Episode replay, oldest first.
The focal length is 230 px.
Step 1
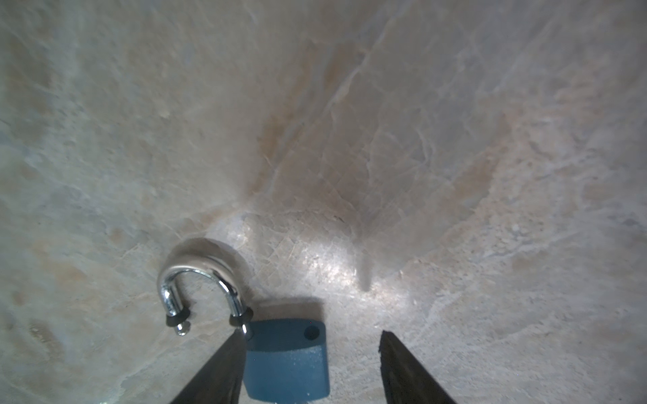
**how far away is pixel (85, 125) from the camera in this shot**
77 mm.

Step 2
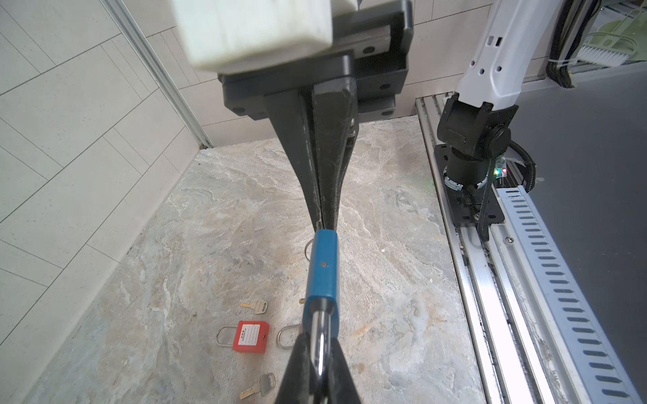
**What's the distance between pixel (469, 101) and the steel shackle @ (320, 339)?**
366 mm.

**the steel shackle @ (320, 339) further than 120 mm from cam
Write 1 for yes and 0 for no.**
0

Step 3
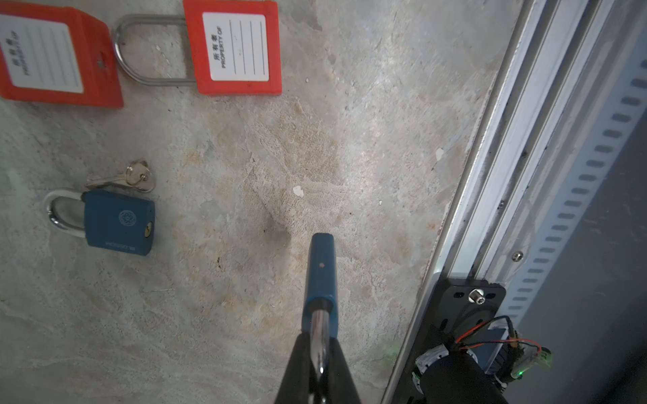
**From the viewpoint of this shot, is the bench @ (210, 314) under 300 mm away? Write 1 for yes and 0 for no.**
1

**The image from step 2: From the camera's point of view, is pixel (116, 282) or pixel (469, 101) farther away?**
Pixel (116, 282).

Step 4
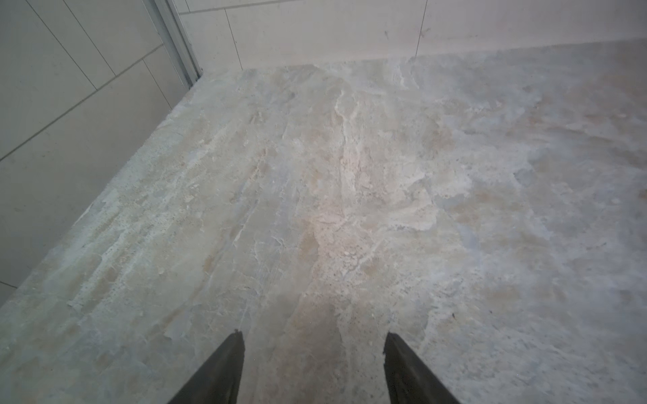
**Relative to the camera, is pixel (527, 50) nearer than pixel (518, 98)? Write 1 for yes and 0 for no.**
0

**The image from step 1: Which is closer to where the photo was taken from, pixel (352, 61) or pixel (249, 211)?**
Pixel (352, 61).

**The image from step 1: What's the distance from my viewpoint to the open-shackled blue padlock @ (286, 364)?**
103 mm.

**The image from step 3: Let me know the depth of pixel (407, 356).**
251 mm.

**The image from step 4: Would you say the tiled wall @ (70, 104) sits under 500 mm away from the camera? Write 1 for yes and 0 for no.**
1

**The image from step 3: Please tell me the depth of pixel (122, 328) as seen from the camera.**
193 mm.

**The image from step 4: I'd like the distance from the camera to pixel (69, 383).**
133 mm.

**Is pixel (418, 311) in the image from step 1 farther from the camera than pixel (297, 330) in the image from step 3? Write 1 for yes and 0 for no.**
0

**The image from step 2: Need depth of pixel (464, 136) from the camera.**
332 mm.

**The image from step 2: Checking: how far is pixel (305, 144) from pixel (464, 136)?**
320 mm.

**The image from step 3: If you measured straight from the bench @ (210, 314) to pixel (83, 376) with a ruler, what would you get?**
134 mm.

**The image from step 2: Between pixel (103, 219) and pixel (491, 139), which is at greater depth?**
Pixel (103, 219).

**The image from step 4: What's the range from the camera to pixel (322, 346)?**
130 mm.

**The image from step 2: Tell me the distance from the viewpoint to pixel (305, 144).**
120 mm.

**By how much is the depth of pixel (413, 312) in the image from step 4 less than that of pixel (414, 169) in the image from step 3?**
40 mm.

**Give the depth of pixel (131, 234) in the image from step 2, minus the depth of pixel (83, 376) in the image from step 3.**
400 mm.

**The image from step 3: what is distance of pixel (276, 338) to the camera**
220 mm.

